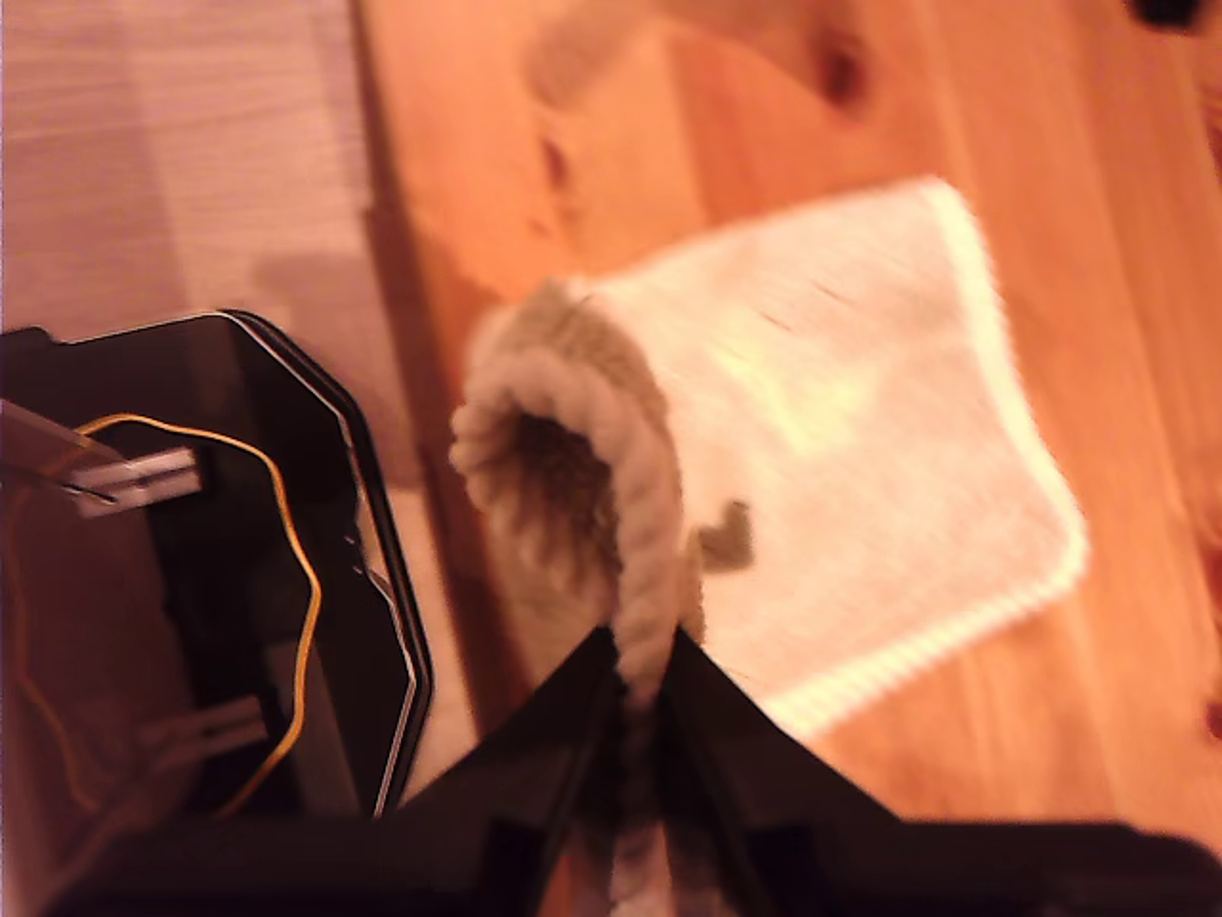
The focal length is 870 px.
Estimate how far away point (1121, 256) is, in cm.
29.9
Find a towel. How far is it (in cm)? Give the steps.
Location: (841, 421)
Endpoints: (754, 217), (931, 665)
Apparent size = √((931 − 754)² + (665 − 217)²) = 482 px
Actual size ≈ 15.2 cm
Depth = focal length × actual size ÷ apparent size = 870 × 15.2 ÷ 482 = 27.4 cm
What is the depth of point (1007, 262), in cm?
29.1
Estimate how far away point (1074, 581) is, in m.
0.287
